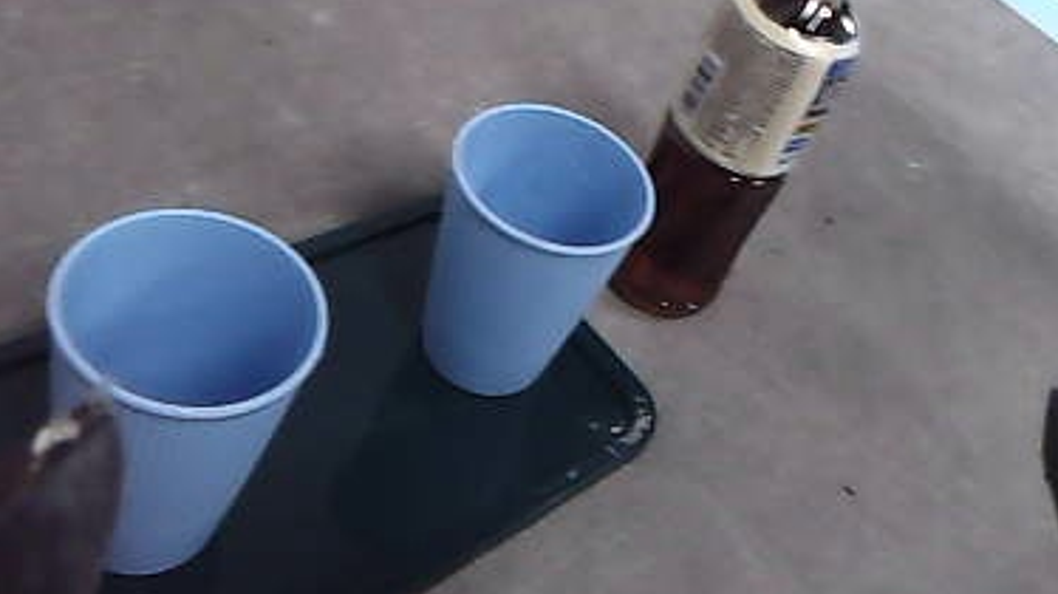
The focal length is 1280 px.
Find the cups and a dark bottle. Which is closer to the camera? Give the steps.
Cups: at (185, 380), depth ≈ 45.8 cm
Dark bottle: at (751, 125), depth ≈ 55.3 cm
Compare the depths: 45.8 < 55.3
Answer: cups
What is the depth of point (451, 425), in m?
0.537
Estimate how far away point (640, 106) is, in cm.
76.1
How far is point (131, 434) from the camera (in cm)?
37.9
